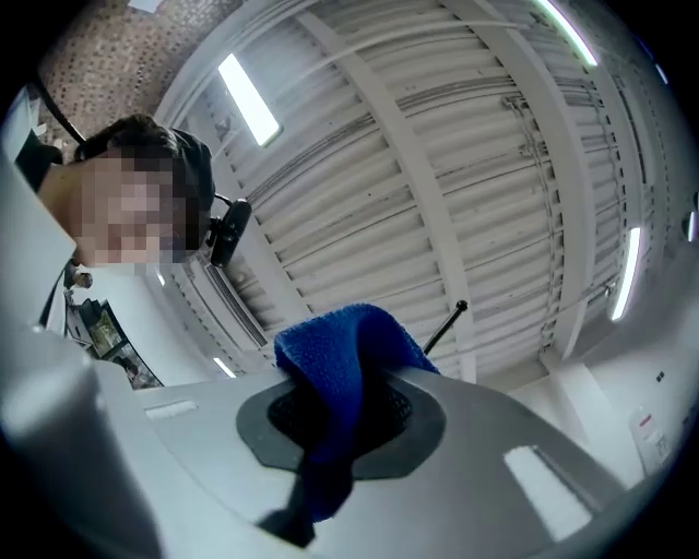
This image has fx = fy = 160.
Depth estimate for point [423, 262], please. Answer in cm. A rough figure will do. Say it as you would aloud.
one hundred fifty-five centimetres
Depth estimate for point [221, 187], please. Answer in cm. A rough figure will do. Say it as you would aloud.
one hundred forty-three centimetres
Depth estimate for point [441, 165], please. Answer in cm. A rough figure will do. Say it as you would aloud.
one hundred seventeen centimetres
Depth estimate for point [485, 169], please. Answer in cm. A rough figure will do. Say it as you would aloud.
one hundred seven centimetres
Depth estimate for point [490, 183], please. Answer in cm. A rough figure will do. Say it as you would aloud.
one hundred ten centimetres
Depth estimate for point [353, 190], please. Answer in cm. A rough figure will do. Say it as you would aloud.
one hundred forty-four centimetres
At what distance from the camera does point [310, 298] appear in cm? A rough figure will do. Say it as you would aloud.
two hundred three centimetres
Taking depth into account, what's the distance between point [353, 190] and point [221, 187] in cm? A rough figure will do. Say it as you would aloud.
one hundred forty-six centimetres
